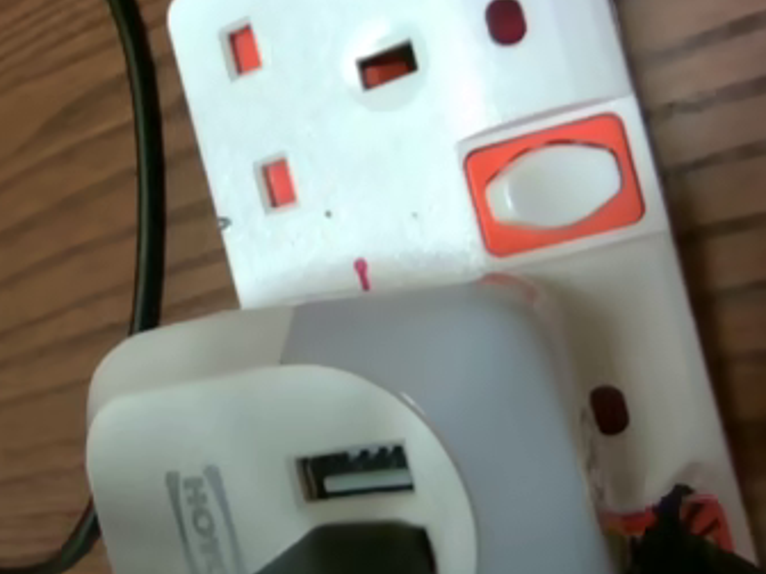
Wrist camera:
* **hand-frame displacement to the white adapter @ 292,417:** 2 millimetres right / 23 millimetres up / 2 millimetres back
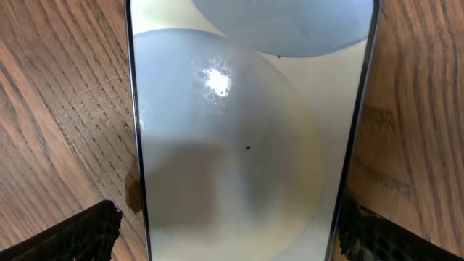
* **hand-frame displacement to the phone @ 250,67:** 6 millimetres right / 58 millimetres up / 3 millimetres forward
